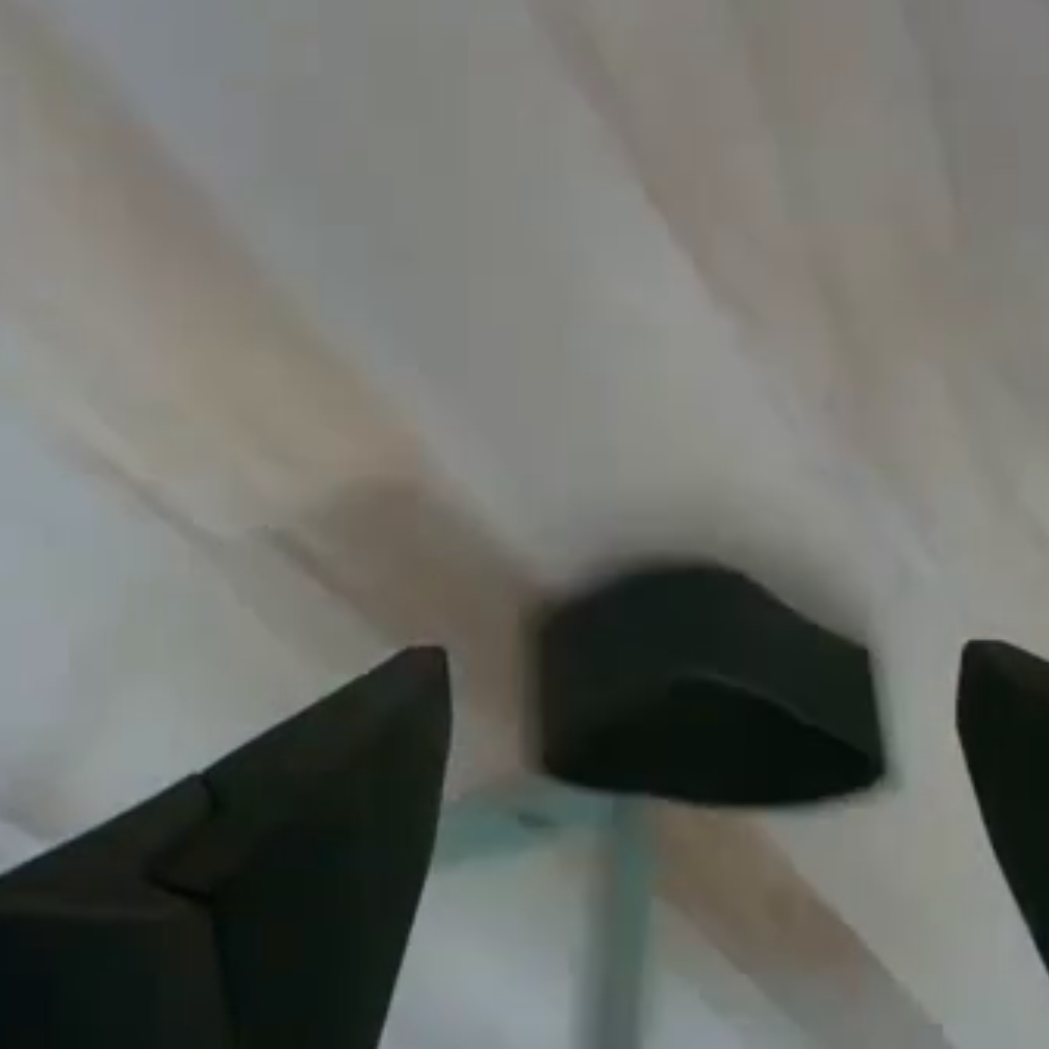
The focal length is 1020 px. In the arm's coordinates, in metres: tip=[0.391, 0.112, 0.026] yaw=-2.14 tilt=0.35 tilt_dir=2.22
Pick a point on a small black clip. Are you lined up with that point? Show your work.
Small black clip: pixel (707, 691)
Where the gripper would land: (734, 473)
Offset right in the picture ≈ -0.002 m
Offset up in the picture ≈ -0.024 m
Picture right, in the arm's axes = (cos(yaw), sin(yaw)) = (cos(-2.14), sin(-2.14)) = (-0.539, -0.842)
Picture up, in the arm's axes = (-sin(yaw), cos(yaw)) = (0.842, -0.539)
Move = offset right × picture right + offset up × picture up = -0.002 × (-0.539, -0.842) + (-0.024) × (0.842, -0.539) = (-0.019, 0.015) m
Target = tip + move = (0.391, 0.112) + (-0.019, 0.015) = (0.372, 0.127) m
Length of the move = √((-0.019)² + 0.015²) = 0.024 m
Lined up (within 0.02 m)? 0.024 ≥ 0.02, so no
